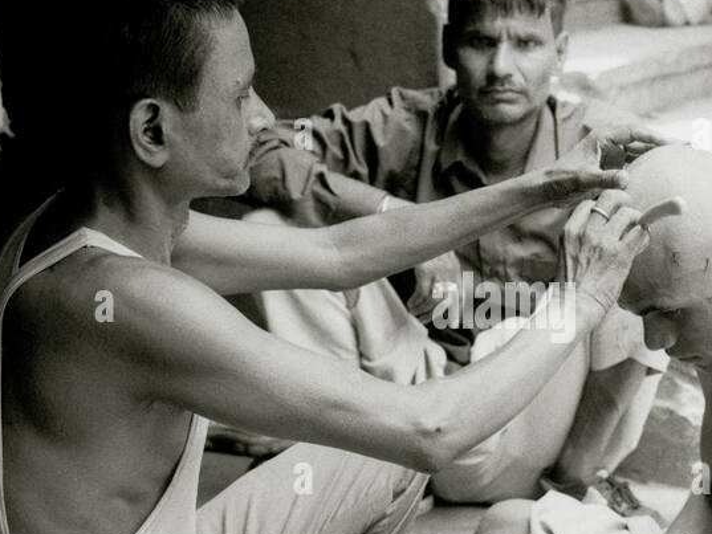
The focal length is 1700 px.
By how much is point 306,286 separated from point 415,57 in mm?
1849

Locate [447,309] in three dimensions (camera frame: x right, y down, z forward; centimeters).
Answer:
(28, 13, 522)

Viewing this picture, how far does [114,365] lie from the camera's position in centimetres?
293

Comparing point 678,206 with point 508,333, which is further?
point 508,333

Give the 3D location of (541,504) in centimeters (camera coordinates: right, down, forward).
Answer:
(45, 58, 409)

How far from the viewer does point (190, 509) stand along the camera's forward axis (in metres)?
3.16

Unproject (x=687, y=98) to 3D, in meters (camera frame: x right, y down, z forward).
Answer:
(1.62, -0.83, 8.28)

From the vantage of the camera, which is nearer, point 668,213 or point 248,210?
point 668,213

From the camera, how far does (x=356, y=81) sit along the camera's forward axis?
5.73m

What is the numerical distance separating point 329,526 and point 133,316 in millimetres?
1072

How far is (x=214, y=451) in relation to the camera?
5.53 m

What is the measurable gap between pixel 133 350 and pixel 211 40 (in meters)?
0.60

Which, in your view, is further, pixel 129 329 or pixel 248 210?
pixel 248 210

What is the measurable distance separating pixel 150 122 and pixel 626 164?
1.09m

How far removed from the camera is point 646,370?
4932 millimetres

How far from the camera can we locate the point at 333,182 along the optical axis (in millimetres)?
4915

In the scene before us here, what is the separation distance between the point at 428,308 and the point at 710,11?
4.72m

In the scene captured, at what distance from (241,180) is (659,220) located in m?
0.80

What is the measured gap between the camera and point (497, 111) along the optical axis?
491 centimetres

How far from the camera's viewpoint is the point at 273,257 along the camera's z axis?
3.82 meters

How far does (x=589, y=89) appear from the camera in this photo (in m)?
7.12

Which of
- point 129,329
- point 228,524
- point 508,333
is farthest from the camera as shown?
point 508,333

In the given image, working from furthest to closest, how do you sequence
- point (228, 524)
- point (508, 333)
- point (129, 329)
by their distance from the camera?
point (508, 333), point (228, 524), point (129, 329)
